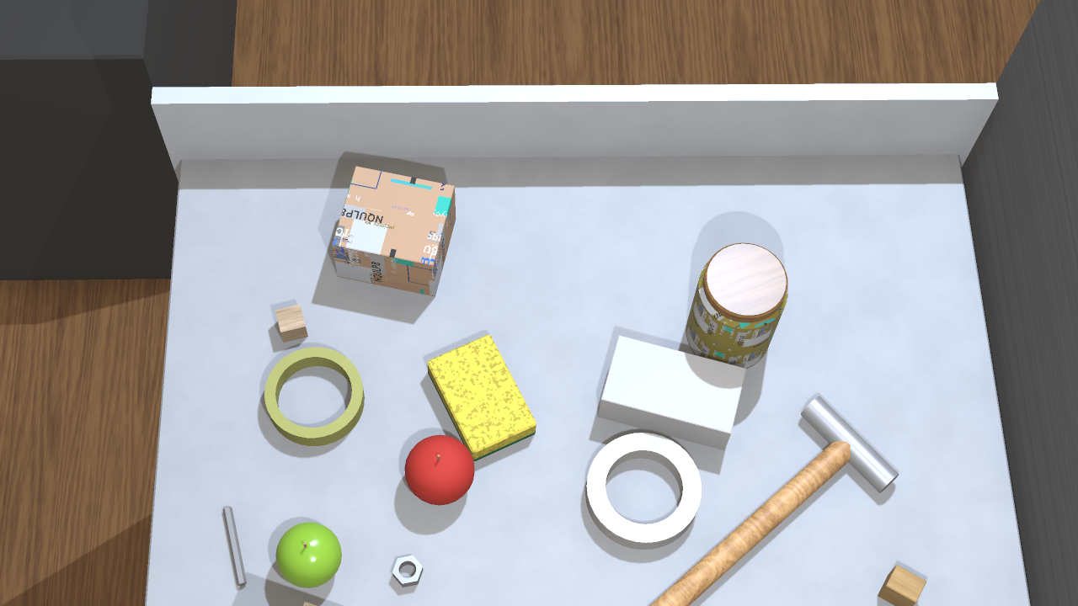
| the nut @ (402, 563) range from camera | 154 cm |
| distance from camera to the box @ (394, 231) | 161 cm |
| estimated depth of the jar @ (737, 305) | 153 cm |
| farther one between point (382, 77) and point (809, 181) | Point (382, 77) |
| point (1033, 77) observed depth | 156 cm |
